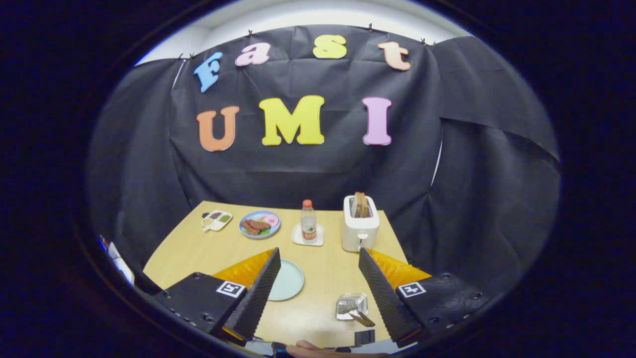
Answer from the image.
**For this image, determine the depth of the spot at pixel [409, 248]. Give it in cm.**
100.8 cm

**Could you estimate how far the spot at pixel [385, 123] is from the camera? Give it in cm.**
76.9 cm

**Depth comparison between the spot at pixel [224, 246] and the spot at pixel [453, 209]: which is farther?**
The spot at pixel [453, 209]

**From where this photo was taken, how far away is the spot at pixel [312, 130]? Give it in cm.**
81.1 cm

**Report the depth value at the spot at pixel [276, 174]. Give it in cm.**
89.8 cm

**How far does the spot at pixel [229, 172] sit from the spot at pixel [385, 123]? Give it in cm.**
98.0 cm

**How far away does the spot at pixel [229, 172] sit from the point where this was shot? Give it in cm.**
88.2 cm

